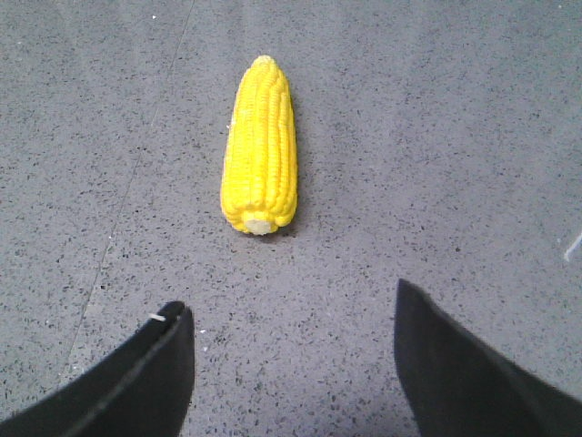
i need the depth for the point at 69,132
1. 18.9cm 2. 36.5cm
2. 36.5cm
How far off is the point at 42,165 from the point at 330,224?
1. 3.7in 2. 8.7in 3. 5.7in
2. 8.7in
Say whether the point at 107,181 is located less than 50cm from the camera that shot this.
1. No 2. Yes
2. Yes
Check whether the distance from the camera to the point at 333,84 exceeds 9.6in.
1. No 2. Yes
2. Yes
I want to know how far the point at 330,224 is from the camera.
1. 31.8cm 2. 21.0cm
1. 31.8cm
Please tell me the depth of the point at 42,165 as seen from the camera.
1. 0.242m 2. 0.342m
2. 0.342m
